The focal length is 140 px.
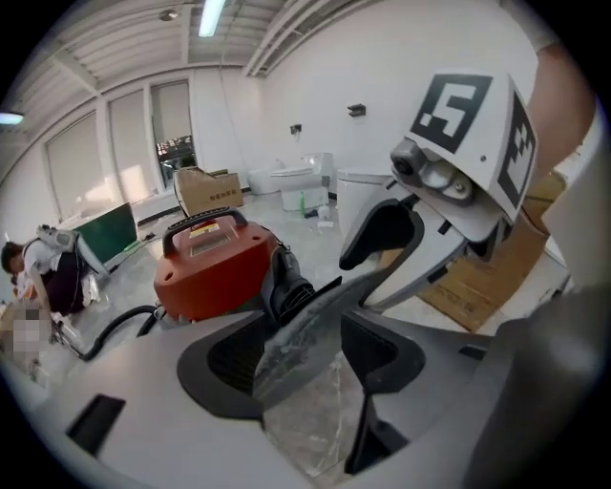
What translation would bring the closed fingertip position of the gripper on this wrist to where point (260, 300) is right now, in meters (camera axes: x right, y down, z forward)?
(-0.067, 0.024, 0.070)

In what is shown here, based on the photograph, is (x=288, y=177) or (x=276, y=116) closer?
(x=288, y=177)

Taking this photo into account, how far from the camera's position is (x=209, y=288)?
0.14 m

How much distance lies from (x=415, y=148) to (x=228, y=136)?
333.0 centimetres

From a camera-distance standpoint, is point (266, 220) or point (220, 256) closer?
point (220, 256)

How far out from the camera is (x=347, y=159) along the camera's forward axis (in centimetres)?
153.5

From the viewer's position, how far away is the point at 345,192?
713mm

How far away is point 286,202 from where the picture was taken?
5.218 ft

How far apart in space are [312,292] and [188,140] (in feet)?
11.45

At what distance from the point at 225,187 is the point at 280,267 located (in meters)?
2.01

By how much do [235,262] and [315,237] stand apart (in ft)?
3.08

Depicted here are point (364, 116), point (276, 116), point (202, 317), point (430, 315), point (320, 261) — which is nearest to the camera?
point (202, 317)

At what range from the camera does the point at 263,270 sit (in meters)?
0.18

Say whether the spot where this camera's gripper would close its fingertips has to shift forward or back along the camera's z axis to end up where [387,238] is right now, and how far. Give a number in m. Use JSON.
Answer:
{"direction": "forward", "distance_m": 0.034}

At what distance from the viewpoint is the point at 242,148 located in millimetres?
2478

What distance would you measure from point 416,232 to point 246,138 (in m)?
3.38

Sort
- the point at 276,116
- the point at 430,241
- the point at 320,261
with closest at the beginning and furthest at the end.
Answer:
the point at 430,241 < the point at 320,261 < the point at 276,116

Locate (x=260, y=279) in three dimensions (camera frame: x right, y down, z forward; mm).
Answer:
(-57, 48, 178)

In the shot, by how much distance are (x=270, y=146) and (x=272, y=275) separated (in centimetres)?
327.6

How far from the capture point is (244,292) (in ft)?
0.55

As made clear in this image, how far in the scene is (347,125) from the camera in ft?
4.34

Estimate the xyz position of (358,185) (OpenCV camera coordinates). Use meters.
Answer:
(0.255, -0.269, 0.635)

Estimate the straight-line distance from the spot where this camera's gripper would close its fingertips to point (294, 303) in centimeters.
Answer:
5.2

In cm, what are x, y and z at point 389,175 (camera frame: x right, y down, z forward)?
(38.2, -30.5, 56.5)

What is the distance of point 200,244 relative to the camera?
0.20 meters

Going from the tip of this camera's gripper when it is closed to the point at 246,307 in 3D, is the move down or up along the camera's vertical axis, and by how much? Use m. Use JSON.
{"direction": "down", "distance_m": 0.030}
